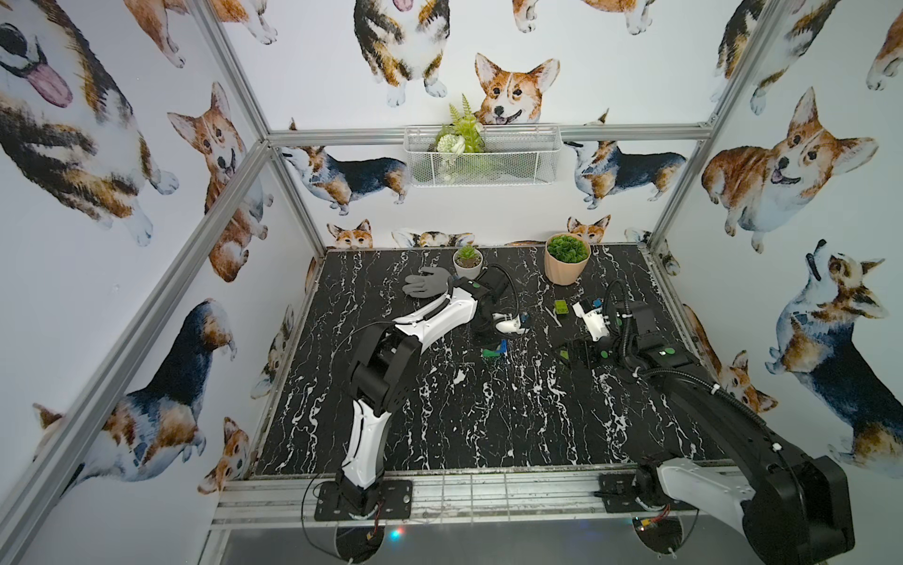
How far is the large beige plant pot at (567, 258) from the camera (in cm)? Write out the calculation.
True span ≈ 13.6 cm
Endpoints: (544, 258), (590, 258)
Span in the image = 590 − 544 = 46 px
Focal length ≈ 350 px
Distance from the camera = focal length × true span ÷ span in the image = 350 × 13.6 ÷ 46 = 103.5 cm
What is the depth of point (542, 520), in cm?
73.4
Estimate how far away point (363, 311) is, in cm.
108.0
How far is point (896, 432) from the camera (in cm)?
56.6
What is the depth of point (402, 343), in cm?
52.7
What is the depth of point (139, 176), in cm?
58.4
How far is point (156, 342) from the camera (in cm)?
57.1
